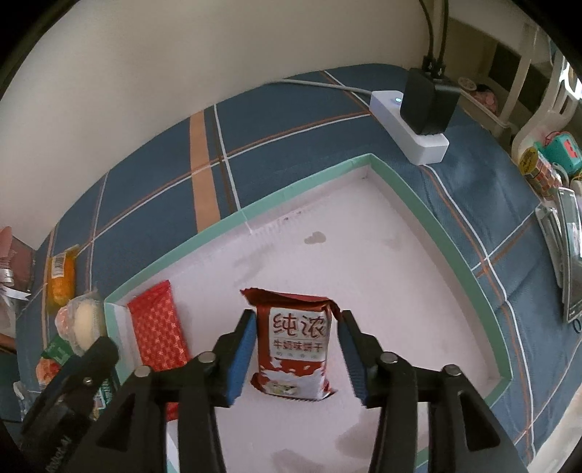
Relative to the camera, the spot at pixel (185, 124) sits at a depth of 306 mm.
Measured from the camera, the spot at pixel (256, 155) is 243 mm away.
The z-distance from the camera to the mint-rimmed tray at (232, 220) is 183 mm.
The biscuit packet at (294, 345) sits 118 mm from the camera.
